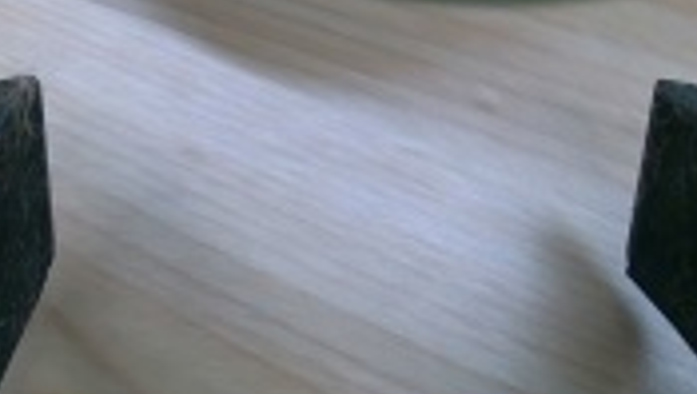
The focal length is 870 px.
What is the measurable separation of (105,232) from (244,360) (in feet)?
0.080

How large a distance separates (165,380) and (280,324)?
0.60 inches

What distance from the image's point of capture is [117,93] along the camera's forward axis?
11.8 cm

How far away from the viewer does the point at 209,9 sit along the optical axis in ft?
0.408

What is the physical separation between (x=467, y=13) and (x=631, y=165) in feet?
0.102

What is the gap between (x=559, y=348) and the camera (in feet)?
0.362

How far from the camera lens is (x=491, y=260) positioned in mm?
114

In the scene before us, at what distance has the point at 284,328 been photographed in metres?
0.108

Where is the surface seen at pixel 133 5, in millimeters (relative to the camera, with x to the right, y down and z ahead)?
(-32, -28, 124)

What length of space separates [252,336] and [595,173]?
50 mm

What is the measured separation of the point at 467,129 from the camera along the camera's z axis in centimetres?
12.0

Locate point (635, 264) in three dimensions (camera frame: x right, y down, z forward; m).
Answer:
(0.035, 0.008, 0.112)

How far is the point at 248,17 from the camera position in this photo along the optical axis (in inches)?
4.90

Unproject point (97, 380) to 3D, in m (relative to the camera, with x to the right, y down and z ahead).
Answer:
(-0.030, 0.022, 0.104)

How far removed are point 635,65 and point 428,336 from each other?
5.1 cm

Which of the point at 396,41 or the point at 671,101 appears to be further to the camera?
the point at 396,41

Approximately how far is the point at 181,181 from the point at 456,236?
3.7 centimetres

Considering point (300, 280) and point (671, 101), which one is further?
point (300, 280)

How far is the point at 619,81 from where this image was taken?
125 mm

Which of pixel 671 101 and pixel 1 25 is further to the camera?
pixel 1 25

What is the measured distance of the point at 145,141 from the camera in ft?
0.380
